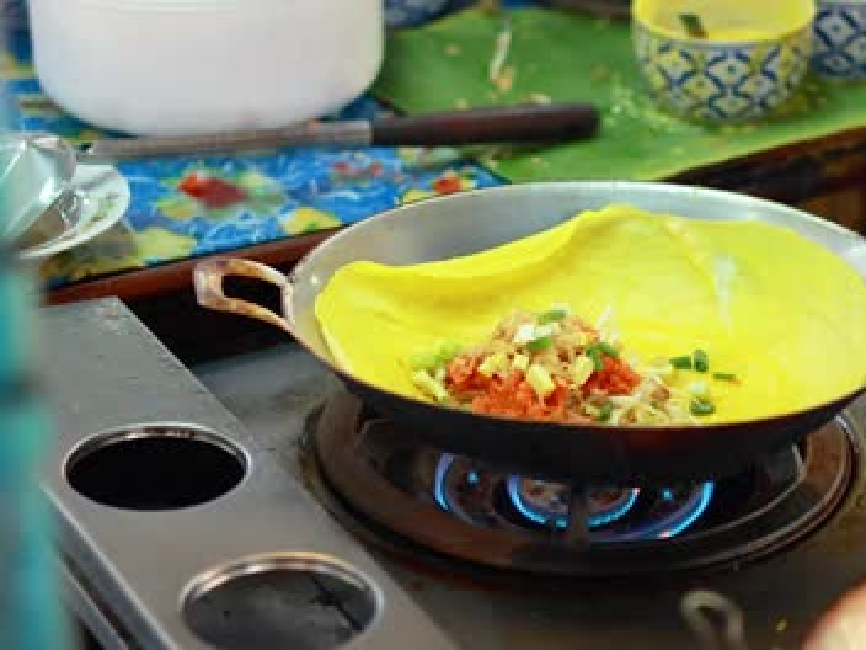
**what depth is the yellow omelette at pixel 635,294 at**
Maybe 1.46 meters.

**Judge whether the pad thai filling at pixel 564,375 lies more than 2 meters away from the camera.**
No.

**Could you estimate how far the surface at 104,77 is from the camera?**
The depth is 1.66 meters.

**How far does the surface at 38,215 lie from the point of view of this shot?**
Looks like 1.52 meters.

